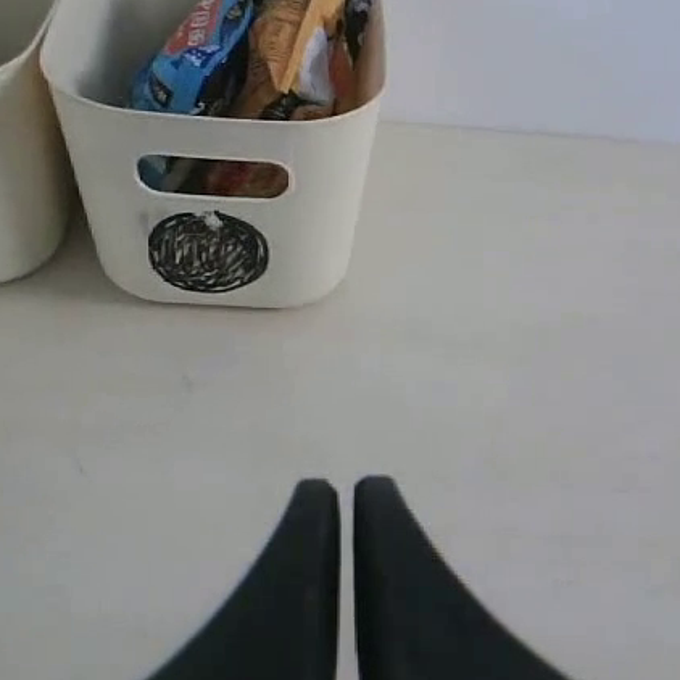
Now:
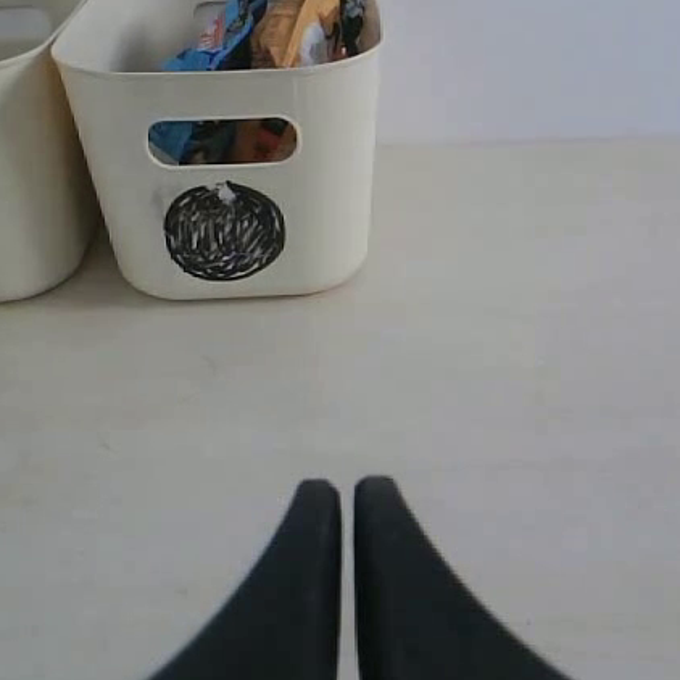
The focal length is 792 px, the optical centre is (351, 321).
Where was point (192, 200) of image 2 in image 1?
[179, 223]
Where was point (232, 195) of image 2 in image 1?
[219, 223]
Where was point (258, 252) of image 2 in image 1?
[240, 272]
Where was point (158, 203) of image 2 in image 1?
[144, 222]
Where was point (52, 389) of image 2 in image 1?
[29, 398]
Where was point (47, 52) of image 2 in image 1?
[36, 55]
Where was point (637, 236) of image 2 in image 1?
[612, 268]
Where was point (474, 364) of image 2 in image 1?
[437, 410]
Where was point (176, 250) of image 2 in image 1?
[159, 263]
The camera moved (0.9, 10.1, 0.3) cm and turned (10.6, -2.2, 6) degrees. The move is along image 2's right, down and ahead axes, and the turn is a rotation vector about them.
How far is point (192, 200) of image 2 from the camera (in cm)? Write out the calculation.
Same point in image 1: (179, 223)
Lens distortion: small
With the camera's turn undone = (179, 223) rotated by (-10.6, 2.2, -6) degrees = (210, 387)
Shift in y = 387 - 200 = 187 px
Pixels from centre = 387 - 321 = 66 px
Depth = (focal length × move down - pixels from centre × move ahead) / shift = (792 × 10.1 - 66 × 0.3) / 187 = (7999.2 - 19.8) / 187 = 7979.4 / 187 = 42.7 cm
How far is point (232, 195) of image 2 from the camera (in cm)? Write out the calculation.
Same point in image 1: (219, 223)
Lens distortion: small
With the camera's turn undone = (219, 223) rotated by (-10.6, 2.2, -6) degrees = (249, 383)
Shift in y = 383 - 195 = 188 px
Pixels from centre = 383 - 321 = 62 px
Depth = (focal length × move down - pixels from centre × move ahead) / shift = (792 × 10.1 - 62 × 0.3) / 188 = (7999.2 - 18.6) / 188 = 7980.6 / 188 = 42.5 cm
